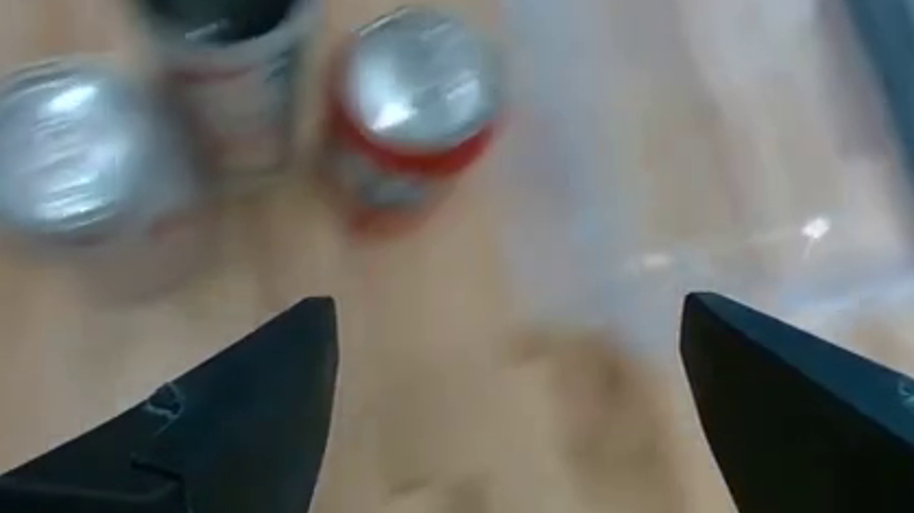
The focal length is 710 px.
Prompt: What advance is still needed to bring the fingertips level with the red can at column 413, row 92, in cm?
Response: 14.4

Prompt: For a straight-on approach to the red can at column 413, row 92, what lateral and vertical repositioning does the gripper need first, in cm?
Response: left 2.6 / up 1.0

